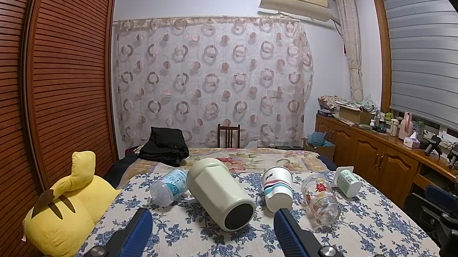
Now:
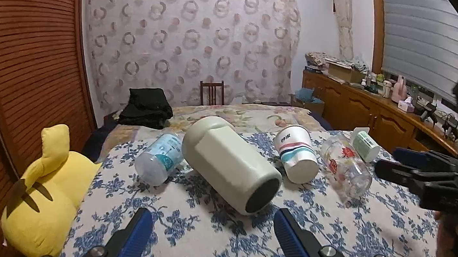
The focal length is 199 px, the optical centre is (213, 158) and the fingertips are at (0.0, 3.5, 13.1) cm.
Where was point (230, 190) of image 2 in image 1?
[215, 211]
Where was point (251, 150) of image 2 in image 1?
[234, 183]
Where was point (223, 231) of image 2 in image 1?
[207, 240]
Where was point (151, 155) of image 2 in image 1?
[162, 183]
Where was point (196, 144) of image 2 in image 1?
[196, 177]
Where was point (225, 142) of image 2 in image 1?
[216, 177]
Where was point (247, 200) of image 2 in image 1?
[225, 218]
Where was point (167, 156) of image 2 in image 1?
[174, 185]
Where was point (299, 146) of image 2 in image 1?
[277, 183]
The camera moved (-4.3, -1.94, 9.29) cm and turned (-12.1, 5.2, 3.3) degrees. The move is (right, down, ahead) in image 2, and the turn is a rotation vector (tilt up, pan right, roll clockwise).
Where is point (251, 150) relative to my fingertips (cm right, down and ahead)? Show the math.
Same point in image 1: (234, 183)
Lens distortion: small
Without the rotation = (234, 183) rotated by (12.1, -5.2, -3.3) degrees = (216, 140)
Disparity in x = 216 - 251 = -35 px
Pixels from centre = 216 - 213 = 3 px
Depth = (focal length × move right - pixels from centre × move ahead) / disparity = (199 × (-4.3) - 3 × 9.29) / (-35) = (-855.7 - 27.87) / (-35) = -883.57 / (-35) = 25.2 cm
Right of the camera = (x - centre x) × depth / focal length = (251 - 213) × 25.2 / 199 = 4.8 cm
Down from the camera = (y - centre y) × depth / focal length = (150 - 158) × 25.2 / 199 = -1.0 cm
Offset = (right, down, depth) - fingertips = (4.8, -1.0, 25.2) - (0.0, 3.5, 13.1) = (4.8, -4.5, 12.1) cm
Would closing now pinch that exact spot? no
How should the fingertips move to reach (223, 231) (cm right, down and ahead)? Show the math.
Same point in image 1: (207, 240)
Lens distortion: too large to triangulate
Depth by eye ≈ 22.6 cm
Right of the camera ≈ 1.1 cm
Down from the camera ≈ 8.7 cm
Offset = (right, down, depth) - fingertips = (1.1, 8.7, 22.6) - (0.0, 3.5, 13.1) = (1.1, 5.2, 9.5) cm
Would closing now pinch that exact spot? no
